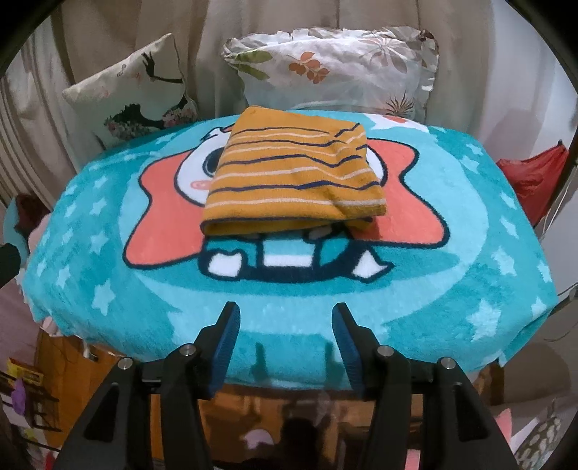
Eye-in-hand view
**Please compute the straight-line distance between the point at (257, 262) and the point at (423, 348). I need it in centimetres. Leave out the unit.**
19.0

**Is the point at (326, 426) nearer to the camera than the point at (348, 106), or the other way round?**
point at (348, 106)

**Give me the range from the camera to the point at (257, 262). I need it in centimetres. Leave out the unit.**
23.0

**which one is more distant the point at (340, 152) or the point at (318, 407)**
point at (318, 407)

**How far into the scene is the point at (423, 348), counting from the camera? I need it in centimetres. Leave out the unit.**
16.5

